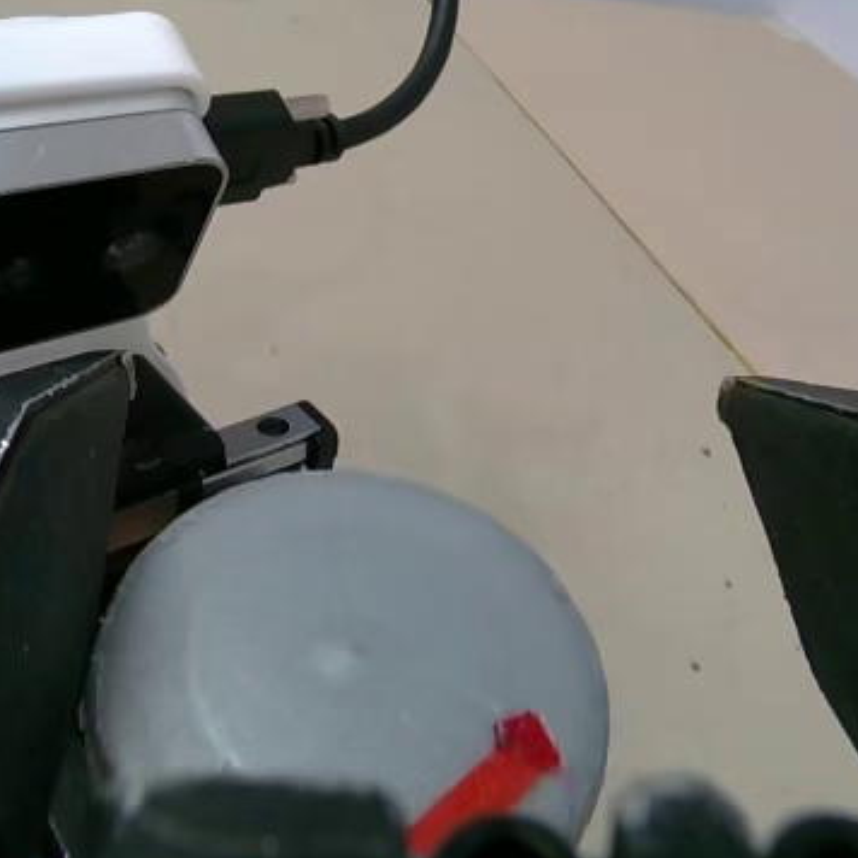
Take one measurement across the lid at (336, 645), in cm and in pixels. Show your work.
Physical span ≈ 4.7 cm
Opposite edges: (105, 624), (600, 669)
Span in the image = √((600 - 105)² + (669 - 624)²) = 497 px
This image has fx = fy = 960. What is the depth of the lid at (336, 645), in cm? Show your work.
Distance = focal length · physical span / span in the image = 960 · 4.7 / 497 = 9.1 cm
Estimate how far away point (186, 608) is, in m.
0.09
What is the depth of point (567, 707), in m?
0.09
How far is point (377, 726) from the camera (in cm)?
8.1
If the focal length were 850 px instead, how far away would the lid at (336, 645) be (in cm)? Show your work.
Distance = focal length · physical span / span in the image = 850 · 4.7 / 497 = 8.0 cm
